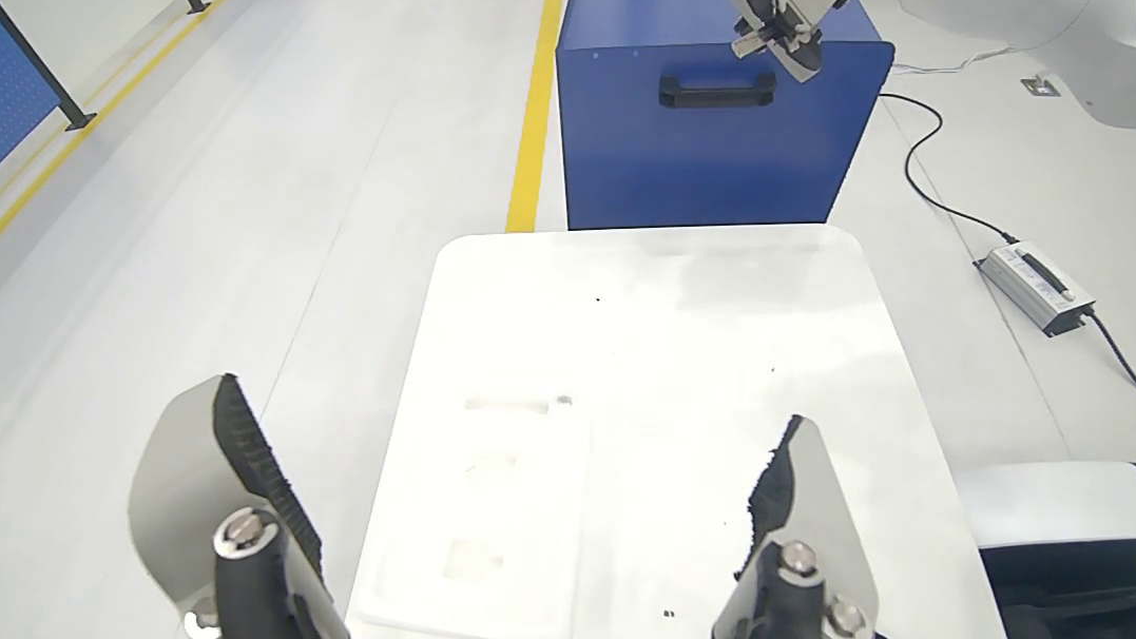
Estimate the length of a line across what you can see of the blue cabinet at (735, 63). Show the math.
Physical span ≈ 40.6 cm
Endpoints: (556, 68), (891, 59)
Span in pixels = sqrt((891 - 556)^2 + (68 - 59)^2) = 335 px
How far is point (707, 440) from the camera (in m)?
0.547
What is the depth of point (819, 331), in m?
0.607
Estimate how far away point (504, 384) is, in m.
0.582
